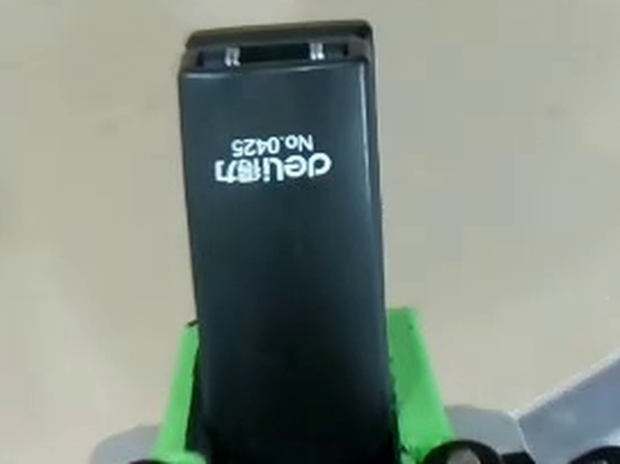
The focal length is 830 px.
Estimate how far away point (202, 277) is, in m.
0.115
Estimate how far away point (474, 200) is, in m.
0.354
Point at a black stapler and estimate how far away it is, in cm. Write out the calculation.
Pixel: (287, 268)
Endpoints: (200, 354), (387, 342)
Apparent span = √((387 - 200)² + (354 - 342)²) = 187 px
Actual span ≈ 2.7 cm
Depth = focal length · actual span / apparent span = 830 · 2.7 / 187 = 12.0 cm
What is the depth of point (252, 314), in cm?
11.5
